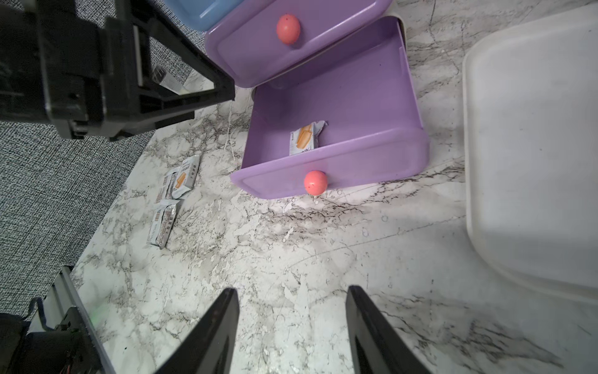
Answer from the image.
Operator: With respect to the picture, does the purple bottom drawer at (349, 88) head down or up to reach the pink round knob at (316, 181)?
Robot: down
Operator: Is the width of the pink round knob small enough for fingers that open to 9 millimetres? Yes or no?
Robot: no
